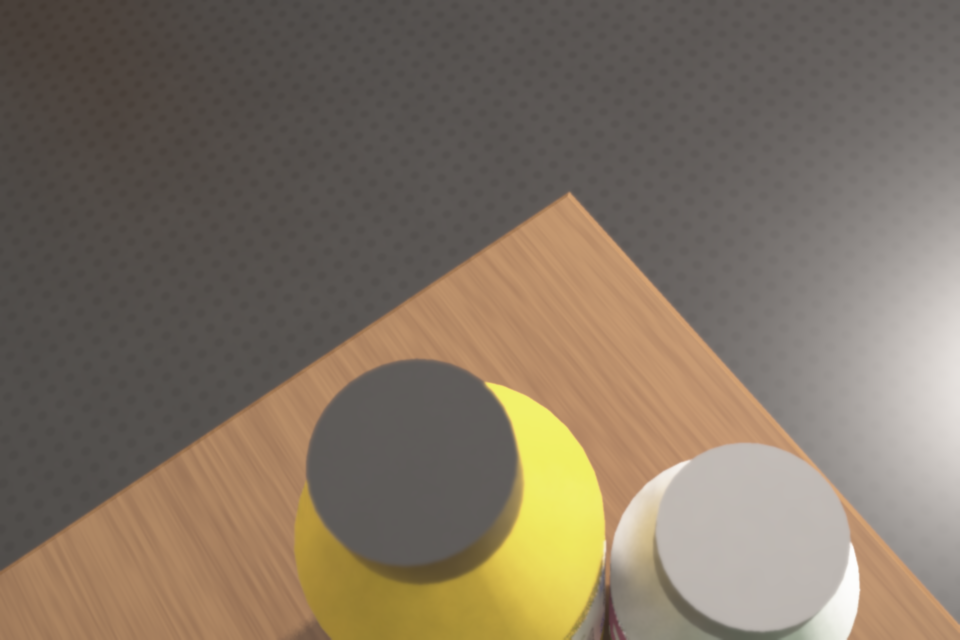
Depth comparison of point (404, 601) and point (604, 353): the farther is point (604, 353).
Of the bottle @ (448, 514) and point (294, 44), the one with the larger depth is point (294, 44).
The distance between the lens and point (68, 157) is 122.8 centimeters.
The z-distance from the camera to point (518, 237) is 30.2 centimeters.
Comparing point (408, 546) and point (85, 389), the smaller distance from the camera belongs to point (408, 546).
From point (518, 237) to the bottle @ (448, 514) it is 16.6 centimeters.
